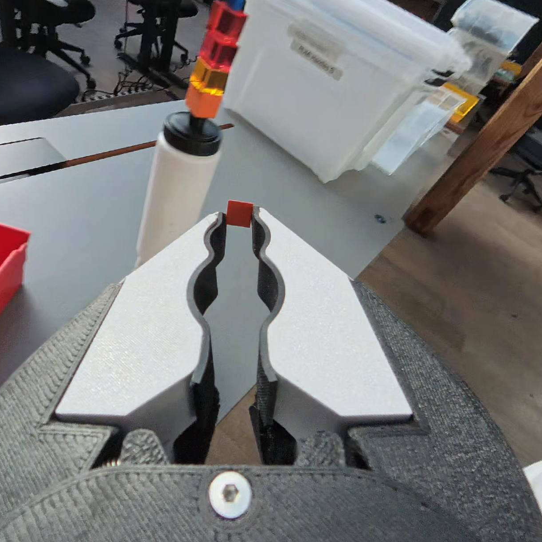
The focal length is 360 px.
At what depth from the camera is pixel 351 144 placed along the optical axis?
94.7 cm

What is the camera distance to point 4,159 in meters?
0.649

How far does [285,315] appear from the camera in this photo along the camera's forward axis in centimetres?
8.7

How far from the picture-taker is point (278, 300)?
0.302 feet

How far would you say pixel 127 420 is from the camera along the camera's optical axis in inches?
2.52

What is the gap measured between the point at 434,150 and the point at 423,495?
1874mm

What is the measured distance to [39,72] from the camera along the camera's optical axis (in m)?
1.344

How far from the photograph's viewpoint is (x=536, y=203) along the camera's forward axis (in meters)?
3.991

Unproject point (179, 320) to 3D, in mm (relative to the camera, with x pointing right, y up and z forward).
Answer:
(-22, -11, 84)

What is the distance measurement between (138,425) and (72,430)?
0.036ft

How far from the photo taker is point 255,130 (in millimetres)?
1111

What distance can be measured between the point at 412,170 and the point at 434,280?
110.5 cm

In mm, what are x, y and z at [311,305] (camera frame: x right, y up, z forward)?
(10, -8, 90)

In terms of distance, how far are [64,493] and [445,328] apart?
2247 millimetres

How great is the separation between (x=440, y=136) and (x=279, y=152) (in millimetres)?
1183

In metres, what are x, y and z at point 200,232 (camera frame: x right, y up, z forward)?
(-0.023, 0.013, 0.114)

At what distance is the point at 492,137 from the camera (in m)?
2.130
